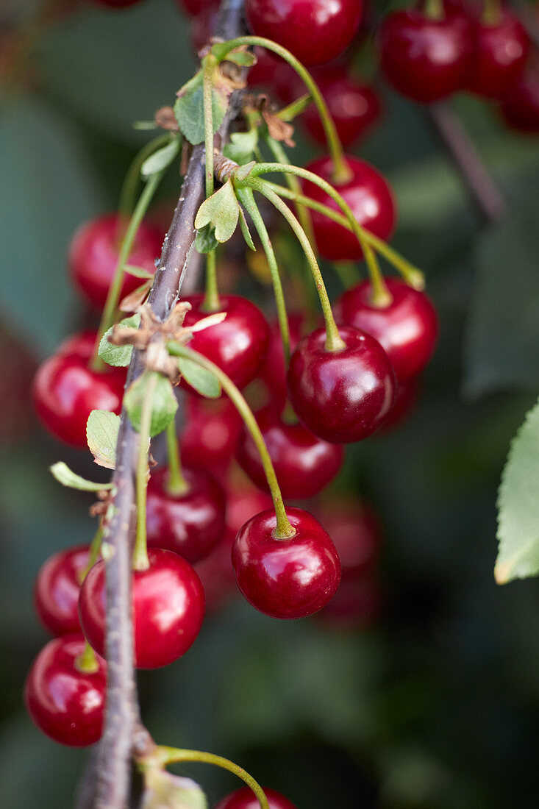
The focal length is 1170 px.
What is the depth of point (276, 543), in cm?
19.6
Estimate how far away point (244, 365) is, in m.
0.219
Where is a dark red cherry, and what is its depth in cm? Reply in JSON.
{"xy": [151, 609], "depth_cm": 18.7}
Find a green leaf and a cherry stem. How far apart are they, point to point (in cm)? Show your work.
Green leaf: pixel (159, 401), depth ≈ 17.4 cm
Cherry stem: pixel (251, 426), depth ≈ 18.1 cm
Offset in the image plane ≈ 1.4 cm
Depth offset = 18.1 - 17.4 = 0.7 cm
Distance = sqrt(offset in the image plane^2 + depth offset^2) = sqrt(1.4^2 + 0.7^2) = 1.6 cm
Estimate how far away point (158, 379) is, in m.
0.175
